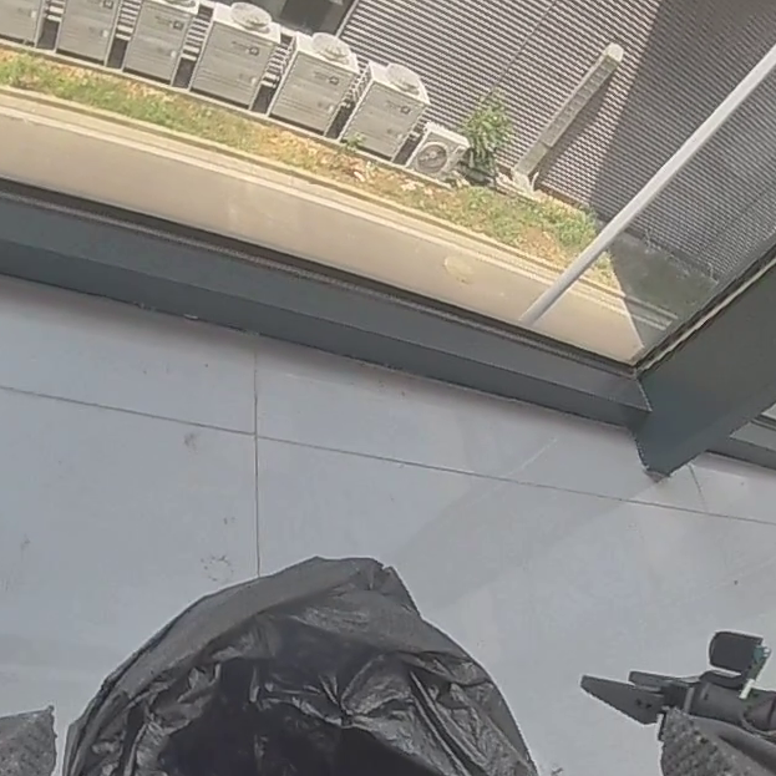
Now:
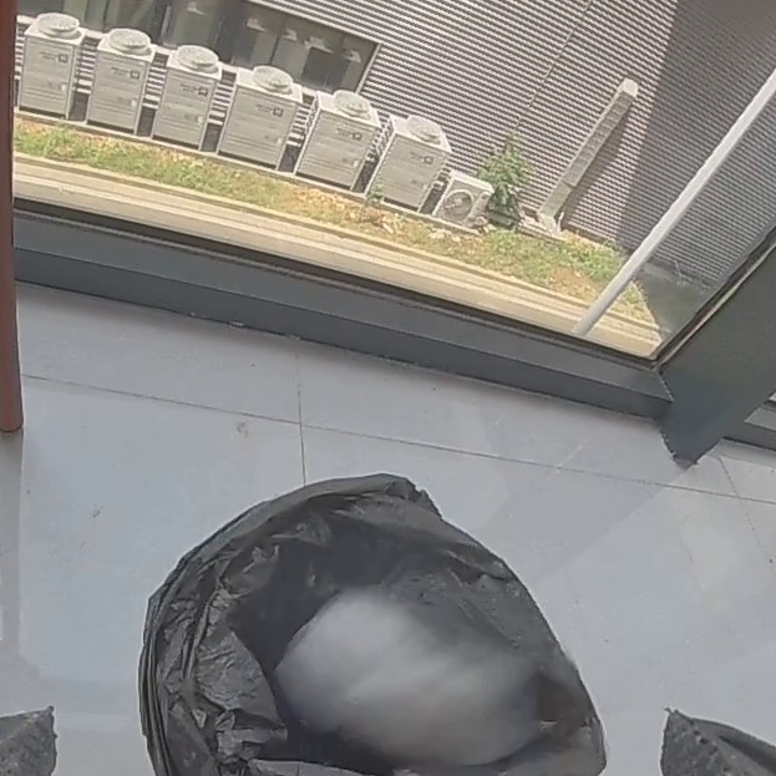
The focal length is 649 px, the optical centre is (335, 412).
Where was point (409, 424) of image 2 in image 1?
[372, 434]
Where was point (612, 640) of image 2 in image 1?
[574, 675]
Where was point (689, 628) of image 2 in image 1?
[653, 658]
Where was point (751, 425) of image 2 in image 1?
[736, 440]
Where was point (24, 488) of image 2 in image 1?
out of view
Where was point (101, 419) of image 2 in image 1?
[34, 430]
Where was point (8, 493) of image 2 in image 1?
out of view
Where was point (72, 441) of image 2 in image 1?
[2, 457]
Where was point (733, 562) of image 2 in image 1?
[700, 584]
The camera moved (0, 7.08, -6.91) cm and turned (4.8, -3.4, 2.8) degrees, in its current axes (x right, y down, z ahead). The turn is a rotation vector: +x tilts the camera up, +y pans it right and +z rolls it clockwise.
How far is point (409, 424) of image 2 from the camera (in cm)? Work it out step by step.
Same point in image 1: (372, 434)
Lens distortion: small
With the camera's turn undone = (372, 434) rotated by (-4.8, 3.4, -2.8) degrees = (414, 486)
Parallax in y = 486 − 424 = 62 px
Pixels from centre = 486 − 412 = 74 px
Depth = (focal length × move down − pixels from centre × move ahead) / parallax = (649 × 7.08 − 74 × (-6.91)) / 62 = (4594.92 − (-511.34)) / 62 = 5106.26 / 62 = 82.4 cm
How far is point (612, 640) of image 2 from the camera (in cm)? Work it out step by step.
Same point in image 1: (574, 675)
Lens distortion: too large to triangulate
Estimated depth ≈ 70.8 cm
